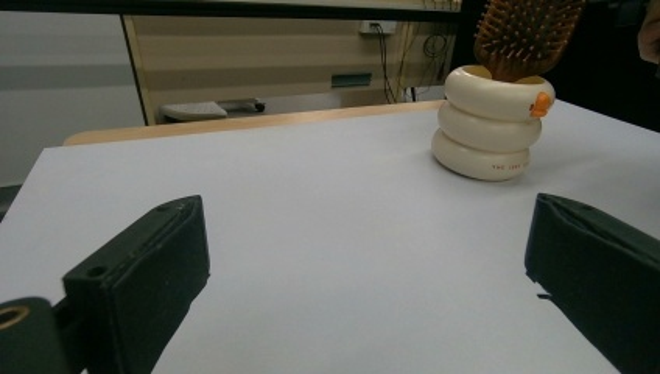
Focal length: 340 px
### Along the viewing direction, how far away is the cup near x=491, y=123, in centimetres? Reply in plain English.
Somewhere near 31.5 centimetres.

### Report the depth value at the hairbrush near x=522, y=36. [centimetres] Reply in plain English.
Maybe 31.8 centimetres.

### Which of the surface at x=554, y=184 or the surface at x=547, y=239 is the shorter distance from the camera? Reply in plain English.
That's the surface at x=547, y=239.

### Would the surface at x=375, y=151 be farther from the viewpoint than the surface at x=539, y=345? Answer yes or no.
yes

